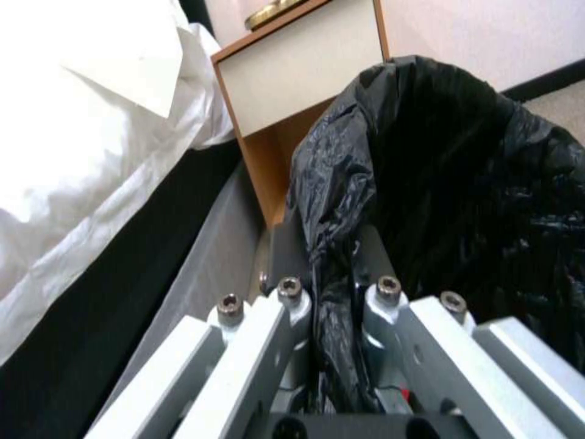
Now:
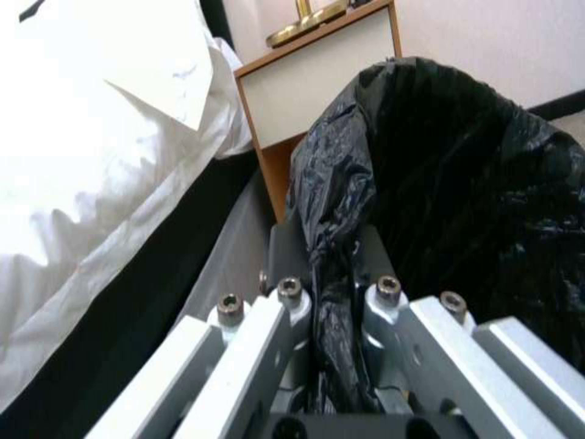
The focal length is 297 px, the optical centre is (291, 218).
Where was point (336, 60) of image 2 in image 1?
[318, 40]
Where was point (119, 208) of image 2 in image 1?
[78, 204]
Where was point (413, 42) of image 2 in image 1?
[398, 21]
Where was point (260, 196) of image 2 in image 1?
[244, 186]
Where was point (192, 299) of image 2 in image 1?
[171, 297]
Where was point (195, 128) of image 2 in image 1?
[166, 115]
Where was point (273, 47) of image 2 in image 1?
[252, 29]
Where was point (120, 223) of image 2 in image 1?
[80, 220]
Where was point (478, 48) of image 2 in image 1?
[465, 25]
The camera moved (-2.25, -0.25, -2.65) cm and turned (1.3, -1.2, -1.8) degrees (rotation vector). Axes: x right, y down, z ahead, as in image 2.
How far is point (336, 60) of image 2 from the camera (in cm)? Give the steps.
Match in image 1: (318, 40)
Lens distortion: small, but non-square pixels can throw off triangulation
Depth by eye ≈ 68.3 cm
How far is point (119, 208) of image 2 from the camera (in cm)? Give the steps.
Match in image 1: (78, 204)
Lens distortion: small
Without the rotation = (78, 204) rotated by (-1.3, 1.2, 1.8) degrees = (88, 204)
Disparity in x = 88 − 119 = -31 px
Pixels from centre = 88 − 291 = -203 px
Depth = (focal length × move right − pixels from centre × move ahead) ÷ disparity = (297 × (-2.25) − (-203) × (-2.65)) ÷ (-31) = (-668.25 − 537.95) ÷ (-31) = -1206.2 ÷ (-31) = 38.9 cm
